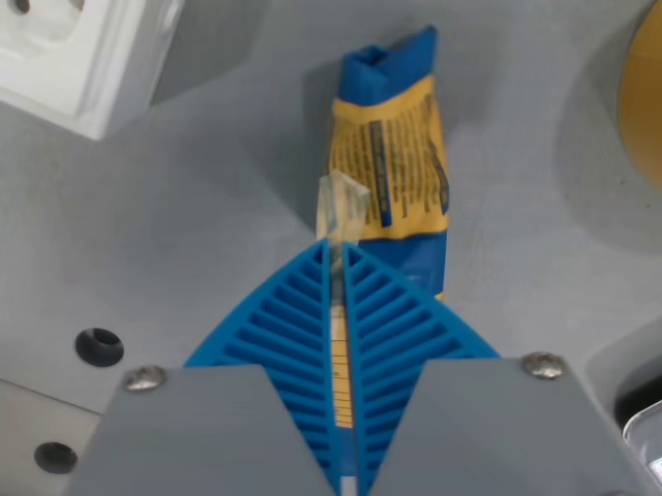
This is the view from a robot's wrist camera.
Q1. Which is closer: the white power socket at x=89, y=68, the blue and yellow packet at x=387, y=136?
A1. the white power socket

